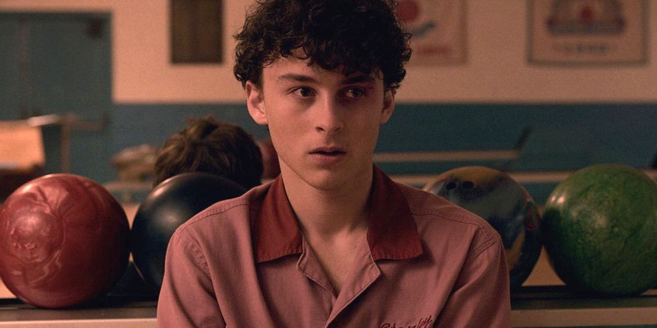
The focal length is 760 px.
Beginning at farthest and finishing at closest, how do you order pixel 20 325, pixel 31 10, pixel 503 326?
pixel 31 10 > pixel 20 325 > pixel 503 326

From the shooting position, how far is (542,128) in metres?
7.17

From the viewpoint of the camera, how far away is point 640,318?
1742mm

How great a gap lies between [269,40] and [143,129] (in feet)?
21.6

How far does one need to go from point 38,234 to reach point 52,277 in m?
0.10

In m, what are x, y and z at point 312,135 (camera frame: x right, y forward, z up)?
(-0.03, 1.28, 0.05)

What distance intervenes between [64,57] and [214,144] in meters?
6.13

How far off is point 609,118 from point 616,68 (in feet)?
1.71

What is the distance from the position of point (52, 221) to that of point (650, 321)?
1383 millimetres

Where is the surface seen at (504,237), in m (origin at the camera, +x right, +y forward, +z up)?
(0.41, 1.79, -0.17)

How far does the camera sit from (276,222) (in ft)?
4.51

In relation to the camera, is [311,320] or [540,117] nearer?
[311,320]

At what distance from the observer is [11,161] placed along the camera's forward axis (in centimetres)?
731

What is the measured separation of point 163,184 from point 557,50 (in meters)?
6.65

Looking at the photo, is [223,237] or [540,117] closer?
[223,237]

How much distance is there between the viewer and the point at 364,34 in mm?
1316

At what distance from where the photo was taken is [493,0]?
305 inches

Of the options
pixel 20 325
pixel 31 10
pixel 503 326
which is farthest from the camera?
pixel 31 10

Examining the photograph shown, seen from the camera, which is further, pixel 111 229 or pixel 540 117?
pixel 540 117

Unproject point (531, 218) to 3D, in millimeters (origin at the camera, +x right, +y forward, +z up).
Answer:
(492, 1845, -133)

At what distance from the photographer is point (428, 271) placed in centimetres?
133

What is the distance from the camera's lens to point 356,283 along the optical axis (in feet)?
4.33

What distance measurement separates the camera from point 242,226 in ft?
4.46
